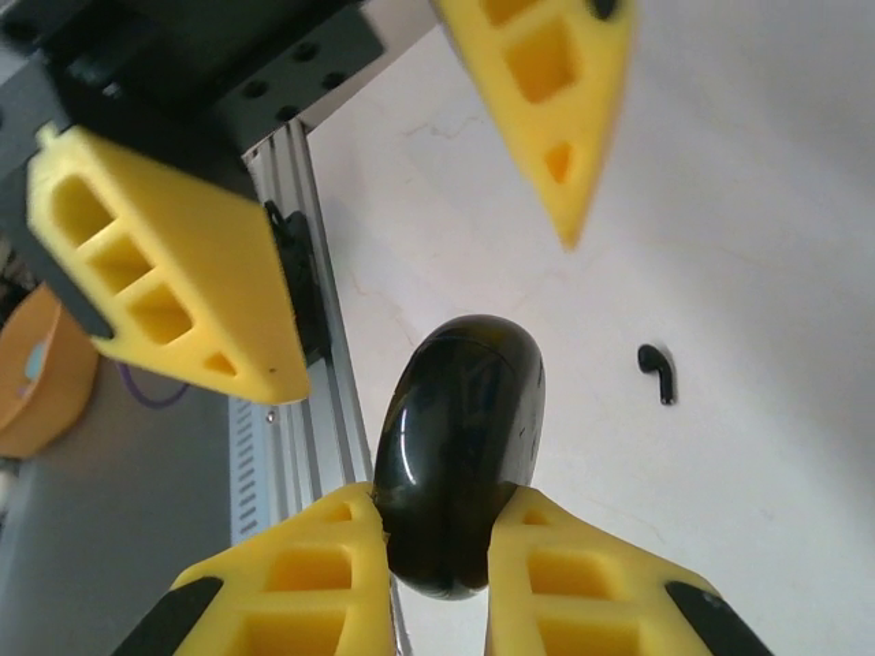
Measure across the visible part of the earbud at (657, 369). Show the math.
True size ~ 3.0 cm
Opposite edges: (642, 345), (675, 397)
Apparent size = sqrt((675 - 642)**2 + (397 - 345)**2) = 62 px
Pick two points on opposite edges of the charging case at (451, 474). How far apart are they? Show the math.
True size ~ 4.5 cm
Opposite edges: (422, 592), (491, 315)
Apparent size = sqrt((491 - 422)**2 + (592 - 315)**2) = 285 px
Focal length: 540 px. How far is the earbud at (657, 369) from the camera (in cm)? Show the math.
Distance from the camera = focal length * true size / apparent size = 540 * 3.0 / 62 = 26.1 cm
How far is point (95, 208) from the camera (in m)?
0.099
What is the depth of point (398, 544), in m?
0.073
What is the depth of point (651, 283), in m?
0.306
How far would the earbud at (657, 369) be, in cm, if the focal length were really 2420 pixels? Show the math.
Distance from the camera = focal length * true size / apparent size = 2420 * 3.0 / 62 = 117.1 cm
